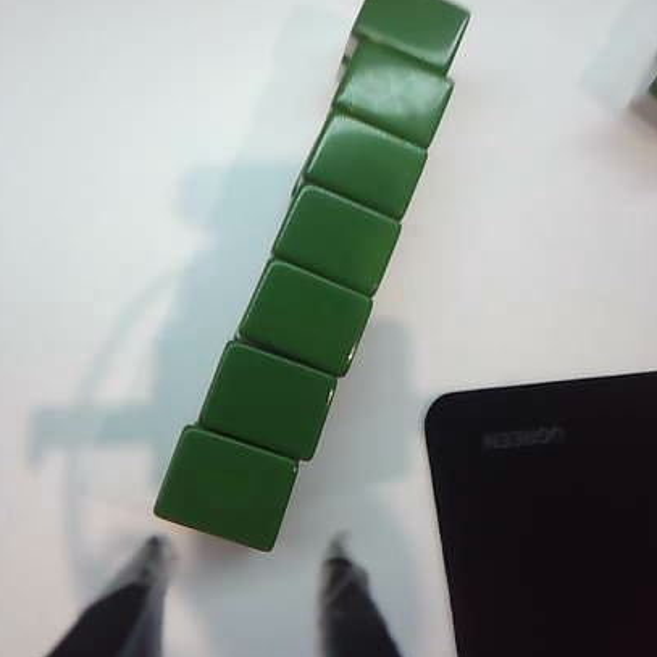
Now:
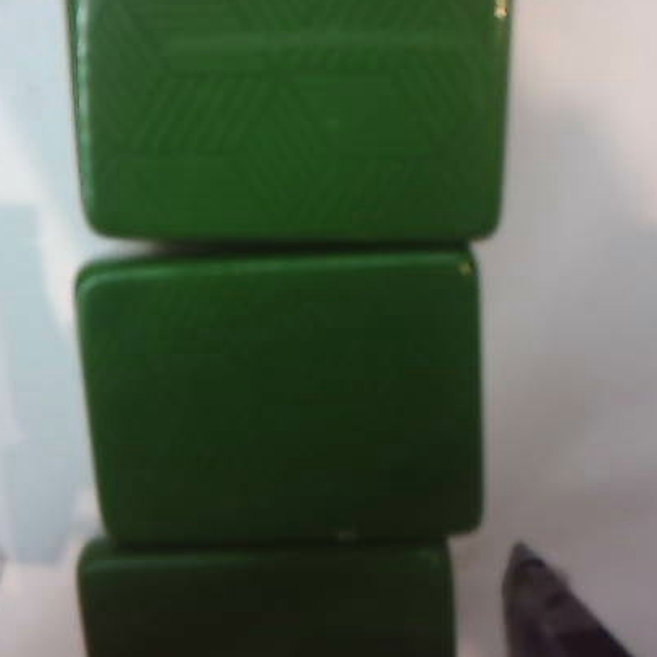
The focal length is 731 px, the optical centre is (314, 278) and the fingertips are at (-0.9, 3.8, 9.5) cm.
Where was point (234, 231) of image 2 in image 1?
[279, 344]
